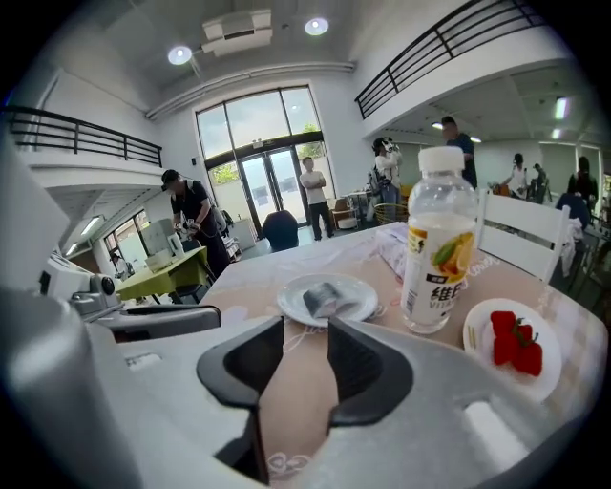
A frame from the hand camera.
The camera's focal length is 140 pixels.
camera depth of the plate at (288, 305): 23.0 cm
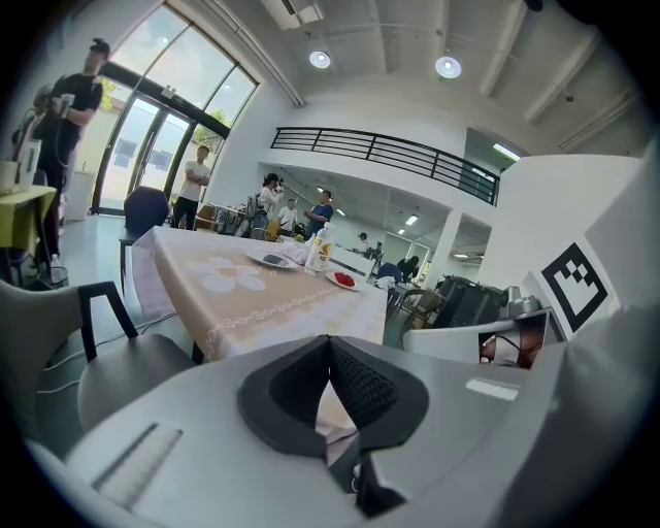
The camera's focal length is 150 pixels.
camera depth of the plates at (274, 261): 49.1 cm
